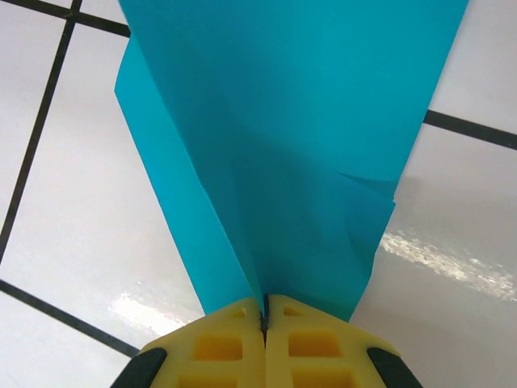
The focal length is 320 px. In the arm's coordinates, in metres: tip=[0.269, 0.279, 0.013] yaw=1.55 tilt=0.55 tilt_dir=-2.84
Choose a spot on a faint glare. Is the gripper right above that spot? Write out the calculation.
Faint glare: at (490, 280)
Spot straight below the gripper: (267, 311)
Gap right in the picture ≈ 0.061 m
Gap up in the picture ≈ 0.010 m
Picture right, in the arm's axes = (cos(yaw), sin(yaw)) = (cos(1.55), sin(1.55)) = (0.021, 1.000)
Picture up, in the arm's axes = (-sin(yaw), cos(yaw)) = (-1.000, 0.021)
Move = gap right × picture right + gap up × picture up = 0.061 × (0.021, 1.000) + 0.010 × (-1.000, 0.021) = (-0.009, 0.061) m
Goal = tip + move = (0.269, 0.279) + (-0.009, 0.061) = (0.260, 0.340) m
Distance to move = √((-0.009)² + 0.061²) = 0.062 m
Lined up (within 0.02 m)? 0.062 ≥ 0.02, so no
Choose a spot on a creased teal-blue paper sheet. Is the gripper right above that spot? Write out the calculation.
Creased teal-blue paper sheet: at (273, 113)
Spot straight below the gripper: (267, 311)
Gap right in the picture ≈ 0.004 m
Gap up in the picture ≈ 0.059 m
Picture right, in the arm's axes = (cos(yaw), sin(yaw)) = (cos(1.55), sin(1.55)) = (0.021, 1.000)
Picture up, in the arm's axes = (-sin(yaw), cos(yaw)) = (-1.000, 0.021)
Move = gap right × picture right + gap up × picture up = 0.004 × (0.021, 1.000) + 0.059 × (-1.000, 0.021) = (-0.059, 0.005) m
Goal = tip + move = (0.269, 0.279) + (-0.059, 0.005) = (0.210, 0.284) m
Distance to move = √((-0.059)² + 0.005²) = 0.059 m
Lined up (within 0.02 m)? 0.059 ≥ 0.02, so no
